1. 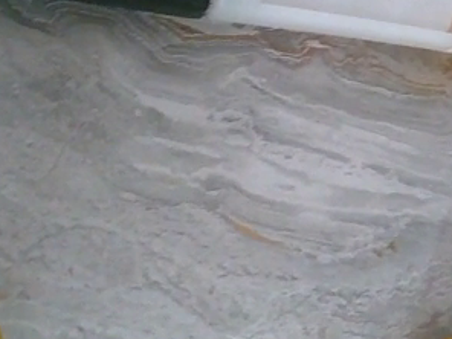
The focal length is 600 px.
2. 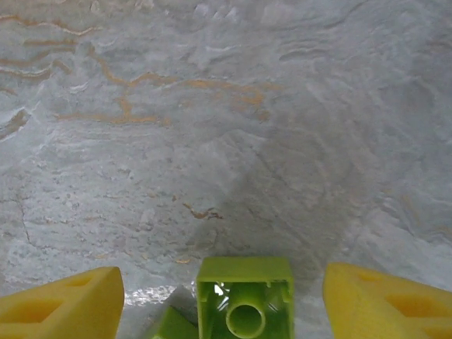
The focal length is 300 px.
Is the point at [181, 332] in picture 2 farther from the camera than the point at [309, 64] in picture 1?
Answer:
no
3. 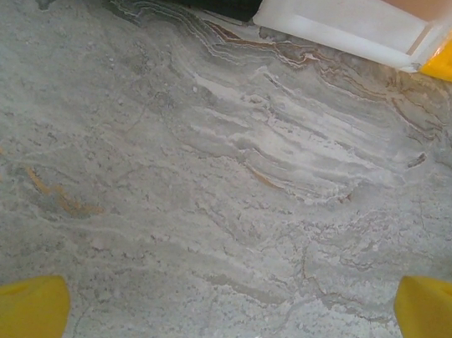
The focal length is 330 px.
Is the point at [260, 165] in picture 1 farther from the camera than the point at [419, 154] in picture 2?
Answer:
yes
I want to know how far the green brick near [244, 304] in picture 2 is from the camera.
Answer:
~4 inches
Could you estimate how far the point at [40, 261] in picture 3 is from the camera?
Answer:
~5 inches
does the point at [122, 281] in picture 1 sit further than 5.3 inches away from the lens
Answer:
yes
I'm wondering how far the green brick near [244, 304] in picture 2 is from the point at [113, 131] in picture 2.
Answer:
~3 inches
